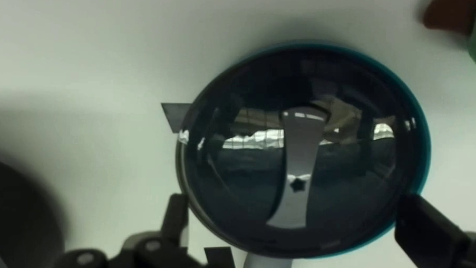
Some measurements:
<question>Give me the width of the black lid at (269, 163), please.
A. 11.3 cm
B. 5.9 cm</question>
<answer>A.</answer>
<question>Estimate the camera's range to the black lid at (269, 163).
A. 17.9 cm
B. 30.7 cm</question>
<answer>A.</answer>
